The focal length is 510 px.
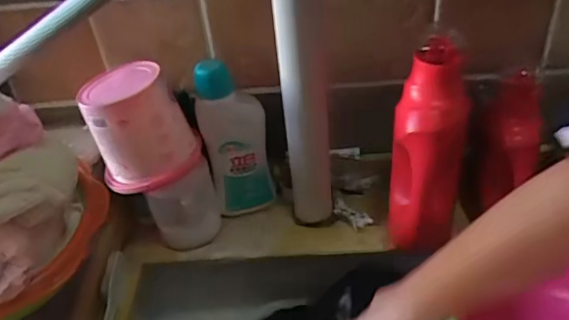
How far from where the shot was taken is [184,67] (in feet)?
2.520

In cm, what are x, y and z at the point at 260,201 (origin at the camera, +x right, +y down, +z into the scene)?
(-3.7, 6.5, 80.2)

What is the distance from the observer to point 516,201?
1.351ft

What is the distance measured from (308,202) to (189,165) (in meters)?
0.210

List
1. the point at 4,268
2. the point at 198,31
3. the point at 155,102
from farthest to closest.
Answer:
the point at 198,31
the point at 155,102
the point at 4,268

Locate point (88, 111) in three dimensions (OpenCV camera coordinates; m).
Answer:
(-0.242, -0.060, 0.636)

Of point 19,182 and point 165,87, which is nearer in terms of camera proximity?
point 19,182

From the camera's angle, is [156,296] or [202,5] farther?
[156,296]

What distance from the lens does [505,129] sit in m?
0.646

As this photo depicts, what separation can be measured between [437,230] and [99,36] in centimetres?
54.9

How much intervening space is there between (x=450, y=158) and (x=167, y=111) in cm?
36.4

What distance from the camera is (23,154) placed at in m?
0.478

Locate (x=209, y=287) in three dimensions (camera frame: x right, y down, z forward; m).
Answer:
(-0.115, 0.194, 0.787)

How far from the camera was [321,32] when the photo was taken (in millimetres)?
875

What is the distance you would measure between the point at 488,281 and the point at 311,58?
2.131ft

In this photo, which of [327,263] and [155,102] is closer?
[155,102]

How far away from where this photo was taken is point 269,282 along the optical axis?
0.778 meters

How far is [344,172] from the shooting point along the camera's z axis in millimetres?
815

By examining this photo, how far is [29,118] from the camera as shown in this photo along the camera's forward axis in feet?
1.687

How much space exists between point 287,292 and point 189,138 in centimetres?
28.2

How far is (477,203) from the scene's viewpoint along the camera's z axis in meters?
0.695

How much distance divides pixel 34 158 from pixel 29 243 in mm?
80

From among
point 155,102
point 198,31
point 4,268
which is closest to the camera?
point 4,268
